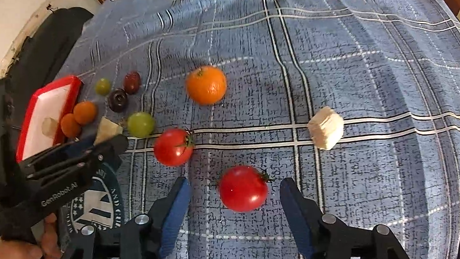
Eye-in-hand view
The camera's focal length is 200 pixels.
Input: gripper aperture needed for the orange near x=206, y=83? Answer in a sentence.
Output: The orange near x=206, y=83 measures 3.6 cm across.
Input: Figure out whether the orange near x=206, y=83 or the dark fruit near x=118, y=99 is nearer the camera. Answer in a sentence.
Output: Of the two, the dark fruit near x=118, y=99 and the orange near x=206, y=83, the one nearest the camera is the orange.
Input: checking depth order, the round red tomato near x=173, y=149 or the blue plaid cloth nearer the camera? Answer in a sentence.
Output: Looking at the round red tomato near x=173, y=149 and the blue plaid cloth, the camera sits closer to the round red tomato.
